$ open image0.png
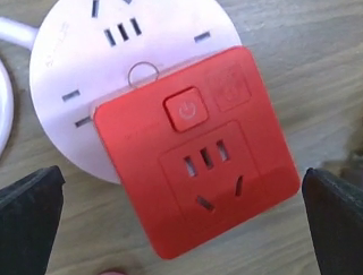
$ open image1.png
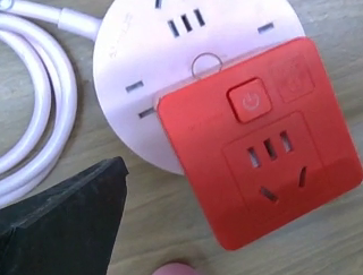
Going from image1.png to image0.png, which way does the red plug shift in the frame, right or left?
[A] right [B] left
B
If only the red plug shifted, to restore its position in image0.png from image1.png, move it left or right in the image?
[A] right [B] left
B
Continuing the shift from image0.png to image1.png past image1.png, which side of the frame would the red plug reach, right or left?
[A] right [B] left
A
